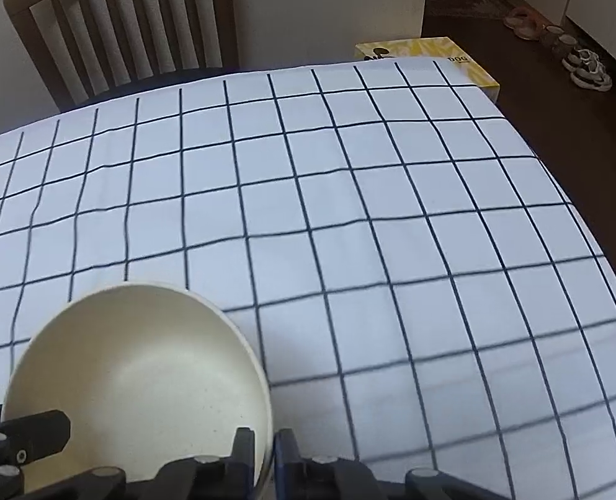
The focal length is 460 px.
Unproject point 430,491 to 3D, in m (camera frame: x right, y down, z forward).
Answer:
(0.025, 0.045, 0.078)

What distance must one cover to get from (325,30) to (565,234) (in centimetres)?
91.5

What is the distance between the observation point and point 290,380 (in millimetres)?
232

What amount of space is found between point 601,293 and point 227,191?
0.856 feet

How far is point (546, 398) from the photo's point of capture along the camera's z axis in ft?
0.732

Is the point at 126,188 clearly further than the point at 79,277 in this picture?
Yes

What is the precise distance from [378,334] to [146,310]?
0.417 feet

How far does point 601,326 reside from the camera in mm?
249

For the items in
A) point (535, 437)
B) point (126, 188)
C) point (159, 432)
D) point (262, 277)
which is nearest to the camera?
point (159, 432)

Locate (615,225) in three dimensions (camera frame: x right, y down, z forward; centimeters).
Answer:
(101.2, -12.6, 128.5)

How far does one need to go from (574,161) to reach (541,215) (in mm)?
1437

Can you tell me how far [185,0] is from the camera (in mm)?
866

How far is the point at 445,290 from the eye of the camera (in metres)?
0.263

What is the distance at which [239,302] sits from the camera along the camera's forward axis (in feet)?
0.847

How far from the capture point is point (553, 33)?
1.896 metres

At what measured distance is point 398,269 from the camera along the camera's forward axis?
27.1 centimetres

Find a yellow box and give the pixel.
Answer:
(422,51)

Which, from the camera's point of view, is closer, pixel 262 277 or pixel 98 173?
pixel 262 277
